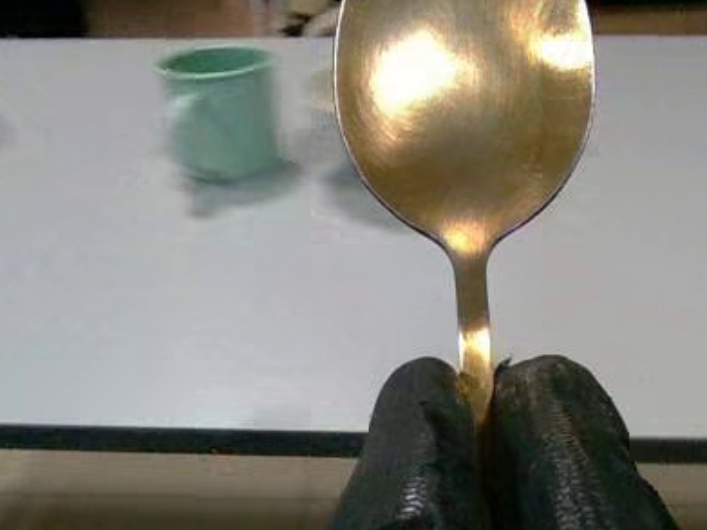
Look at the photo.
> Straight-line distance, the point at (219, 145) to the point at (463, 127), in meters? Leave out the unit.
0.410
> Straight-line distance, the point at (301, 420) to the point at (302, 152), in meters? Leave out the unit.
0.294
> Straight-line distance, the point at (438, 140) to the point at (234, 368), in meters? Leave out the unit.
0.238
> Let me know the depth of the point at (501, 203). Give it in meters. Leave out the unit.
0.118
